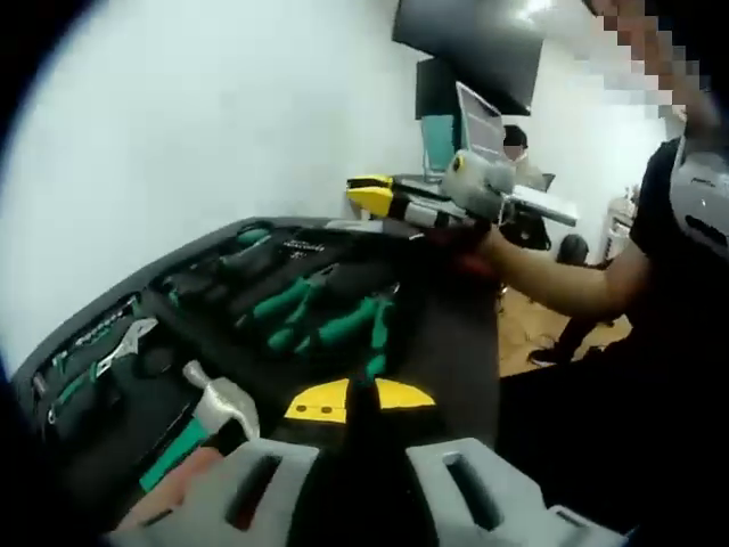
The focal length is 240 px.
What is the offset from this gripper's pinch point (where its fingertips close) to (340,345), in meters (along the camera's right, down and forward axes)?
(-0.018, 0.001, 0.044)

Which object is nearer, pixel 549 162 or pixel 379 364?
pixel 379 364

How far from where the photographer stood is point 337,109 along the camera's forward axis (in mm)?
990

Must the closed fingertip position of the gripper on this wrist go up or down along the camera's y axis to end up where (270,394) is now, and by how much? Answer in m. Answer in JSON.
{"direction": "down", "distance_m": 0.023}

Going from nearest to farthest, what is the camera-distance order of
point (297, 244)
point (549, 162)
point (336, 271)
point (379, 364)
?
point (379, 364) < point (336, 271) < point (297, 244) < point (549, 162)

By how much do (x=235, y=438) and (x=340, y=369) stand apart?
8.1 cm

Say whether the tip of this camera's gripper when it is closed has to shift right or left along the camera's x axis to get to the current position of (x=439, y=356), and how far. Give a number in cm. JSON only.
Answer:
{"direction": "right", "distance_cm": 5.5}

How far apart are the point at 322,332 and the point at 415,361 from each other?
0.073 metres

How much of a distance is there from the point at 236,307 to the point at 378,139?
157.1 cm

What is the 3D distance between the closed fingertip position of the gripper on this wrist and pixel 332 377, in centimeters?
3.0

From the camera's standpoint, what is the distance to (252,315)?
198mm

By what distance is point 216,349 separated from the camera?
0.509 ft

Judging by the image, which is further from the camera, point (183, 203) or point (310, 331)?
point (183, 203)

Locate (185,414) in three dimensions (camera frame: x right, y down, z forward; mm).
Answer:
(-115, 88, 99)

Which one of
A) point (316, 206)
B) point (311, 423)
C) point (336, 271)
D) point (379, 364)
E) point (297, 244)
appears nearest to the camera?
point (311, 423)

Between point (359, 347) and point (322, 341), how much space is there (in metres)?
0.027

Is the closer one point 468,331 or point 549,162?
point 468,331

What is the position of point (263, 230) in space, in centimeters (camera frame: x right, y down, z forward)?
(-19.9, -8.2, 42.1)

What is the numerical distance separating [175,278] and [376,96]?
1.568 meters

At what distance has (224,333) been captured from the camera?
17.3 cm

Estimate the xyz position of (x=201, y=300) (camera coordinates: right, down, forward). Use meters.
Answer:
(-0.184, 0.029, 0.218)

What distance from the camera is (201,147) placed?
47.3cm

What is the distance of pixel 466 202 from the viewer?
25.2cm

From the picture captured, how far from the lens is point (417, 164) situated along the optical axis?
2.311 metres

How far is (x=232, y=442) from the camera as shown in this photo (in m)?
0.091

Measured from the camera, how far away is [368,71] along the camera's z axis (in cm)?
110.6

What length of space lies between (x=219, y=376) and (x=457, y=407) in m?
0.161
